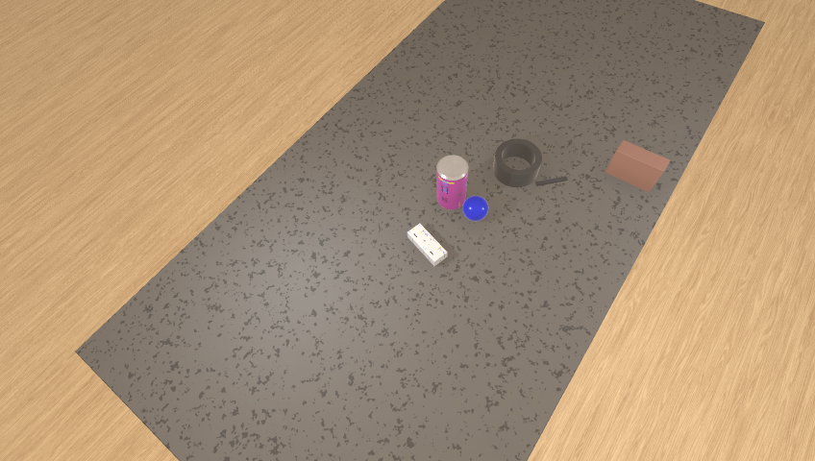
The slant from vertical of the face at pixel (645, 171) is 0°.
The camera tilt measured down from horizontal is 60°.
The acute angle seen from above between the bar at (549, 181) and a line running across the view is 10°.
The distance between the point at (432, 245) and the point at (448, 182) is 5.4 in.
